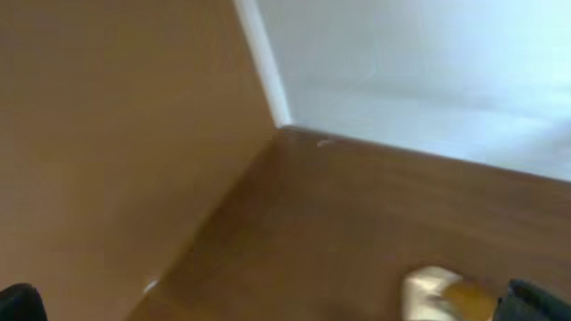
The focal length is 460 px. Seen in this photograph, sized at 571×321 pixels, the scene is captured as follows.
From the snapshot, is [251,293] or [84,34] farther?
[251,293]

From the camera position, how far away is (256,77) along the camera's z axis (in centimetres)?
87.8

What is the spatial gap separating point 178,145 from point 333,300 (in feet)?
1.130

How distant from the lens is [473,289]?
570 mm

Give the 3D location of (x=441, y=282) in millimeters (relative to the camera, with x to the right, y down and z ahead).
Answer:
(199, 156, 587)

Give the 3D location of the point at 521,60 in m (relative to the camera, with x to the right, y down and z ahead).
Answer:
(0.319, -0.135, 0.611)

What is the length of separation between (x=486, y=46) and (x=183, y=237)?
56.5 centimetres

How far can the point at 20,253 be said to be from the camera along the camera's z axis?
0.566 m

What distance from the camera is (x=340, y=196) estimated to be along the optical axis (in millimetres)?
789

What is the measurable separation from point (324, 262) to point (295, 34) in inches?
15.43

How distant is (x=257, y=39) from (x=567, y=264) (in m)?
0.611

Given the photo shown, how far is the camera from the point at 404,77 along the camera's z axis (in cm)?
73.3

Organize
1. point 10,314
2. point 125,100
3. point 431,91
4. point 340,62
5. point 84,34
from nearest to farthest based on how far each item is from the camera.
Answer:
1. point 10,314
2. point 84,34
3. point 125,100
4. point 431,91
5. point 340,62

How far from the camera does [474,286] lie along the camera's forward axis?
0.576 metres

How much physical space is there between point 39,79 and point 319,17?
42.7 cm

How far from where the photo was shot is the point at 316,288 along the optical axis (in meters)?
0.672

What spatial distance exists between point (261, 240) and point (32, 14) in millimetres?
462

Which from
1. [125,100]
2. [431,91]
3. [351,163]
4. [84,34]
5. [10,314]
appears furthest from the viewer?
[351,163]

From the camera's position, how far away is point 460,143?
765 millimetres

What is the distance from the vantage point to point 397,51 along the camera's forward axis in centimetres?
70.6

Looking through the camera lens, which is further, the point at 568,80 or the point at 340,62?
the point at 340,62

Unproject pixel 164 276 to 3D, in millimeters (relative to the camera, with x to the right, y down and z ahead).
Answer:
(-198, 191, 753)

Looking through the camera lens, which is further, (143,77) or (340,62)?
(340,62)
